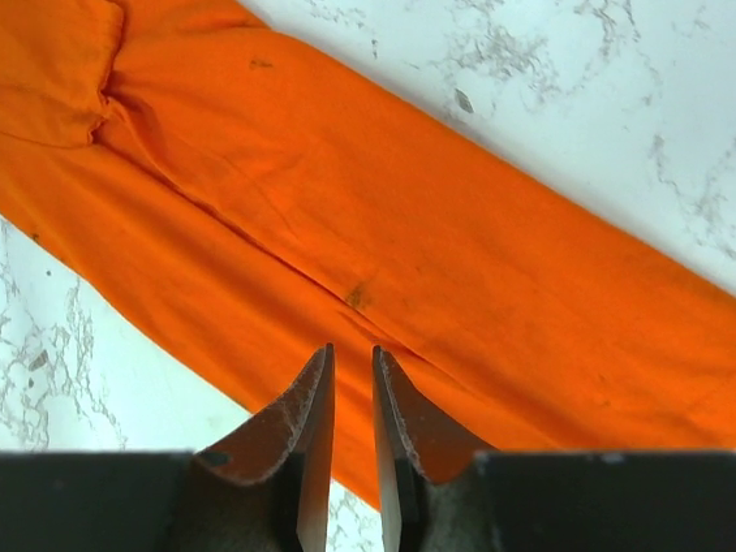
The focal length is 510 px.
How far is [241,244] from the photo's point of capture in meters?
0.301

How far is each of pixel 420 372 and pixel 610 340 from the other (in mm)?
97

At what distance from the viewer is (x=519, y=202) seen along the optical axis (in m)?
0.253

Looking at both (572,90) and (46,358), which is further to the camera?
(46,358)

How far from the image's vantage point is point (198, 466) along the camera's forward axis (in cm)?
3.6

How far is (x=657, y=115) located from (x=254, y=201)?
208mm

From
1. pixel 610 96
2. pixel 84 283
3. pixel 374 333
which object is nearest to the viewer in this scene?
pixel 610 96

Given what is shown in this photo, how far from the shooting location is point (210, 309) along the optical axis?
0.311 meters

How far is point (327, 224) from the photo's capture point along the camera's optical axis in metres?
0.284

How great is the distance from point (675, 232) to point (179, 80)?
0.907ft

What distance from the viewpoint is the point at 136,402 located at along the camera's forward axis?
0.352 metres

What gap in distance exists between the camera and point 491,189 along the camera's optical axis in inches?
10.08

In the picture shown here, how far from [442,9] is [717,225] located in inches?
6.50

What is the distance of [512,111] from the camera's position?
25.2cm

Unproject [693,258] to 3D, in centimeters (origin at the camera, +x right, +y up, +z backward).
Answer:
(15.0, 0.8, -23.6)

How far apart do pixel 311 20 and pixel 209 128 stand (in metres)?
0.084

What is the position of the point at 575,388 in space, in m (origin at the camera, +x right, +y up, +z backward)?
(0.104, -0.057, -0.256)

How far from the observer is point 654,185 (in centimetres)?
23.7

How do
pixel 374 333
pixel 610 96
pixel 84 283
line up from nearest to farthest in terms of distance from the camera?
pixel 610 96 → pixel 374 333 → pixel 84 283

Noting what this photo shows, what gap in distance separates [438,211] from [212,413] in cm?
19.8

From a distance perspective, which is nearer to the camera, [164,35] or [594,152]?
[594,152]

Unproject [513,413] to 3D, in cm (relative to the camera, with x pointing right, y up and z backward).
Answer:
(7.6, -7.2, -26.6)

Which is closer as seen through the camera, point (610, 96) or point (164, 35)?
point (610, 96)
